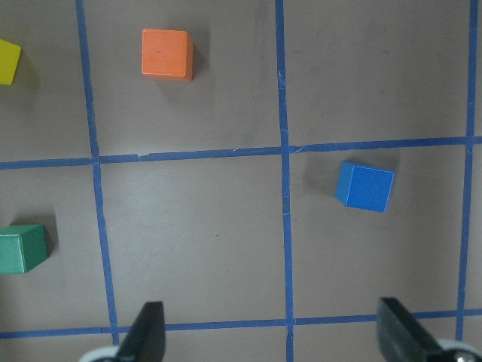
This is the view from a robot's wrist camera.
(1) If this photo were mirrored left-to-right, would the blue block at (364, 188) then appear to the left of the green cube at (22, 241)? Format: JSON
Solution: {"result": "yes"}
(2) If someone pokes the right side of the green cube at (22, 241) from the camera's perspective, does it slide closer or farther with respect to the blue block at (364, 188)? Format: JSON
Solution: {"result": "farther"}
